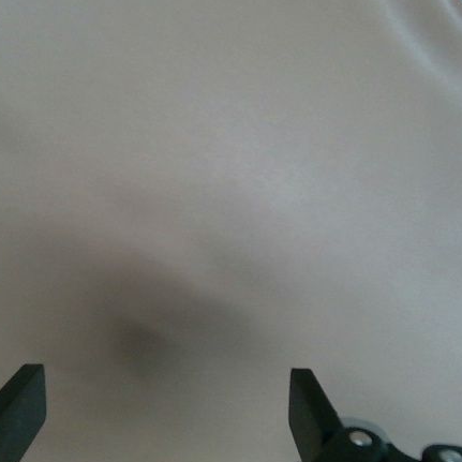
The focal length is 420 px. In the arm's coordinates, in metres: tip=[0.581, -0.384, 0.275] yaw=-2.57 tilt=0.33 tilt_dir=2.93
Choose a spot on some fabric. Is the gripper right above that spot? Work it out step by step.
Fabric: at (173, 189)
Spot straight below the gripper: (119, 213)
Offset right in the picture ≈ 0.055 m
Offset up in the picture ≈ 0.021 m
Picture right, in the arm's axes = (cos(yaw), sin(yaw)) = (cos(-2.57), sin(-2.57)) = (-0.841, -0.541)
Picture up, in the arm's axes = (-sin(yaw), cos(yaw)) = (0.541, -0.841)
Move = offset right × picture right + offset up × picture up = 0.055 × (-0.841, -0.541) + 0.021 × (0.541, -0.841) = (-0.035, -0.047) m
Goal = tip + move = (0.581, -0.384) + (-0.035, -0.047) = (0.546, -0.431) m
Length of the move = √((-0.035)² + (-0.047)²) = 0.059 m
Lined up (within 0.02 m)? 0.059 ≥ 0.02, so no
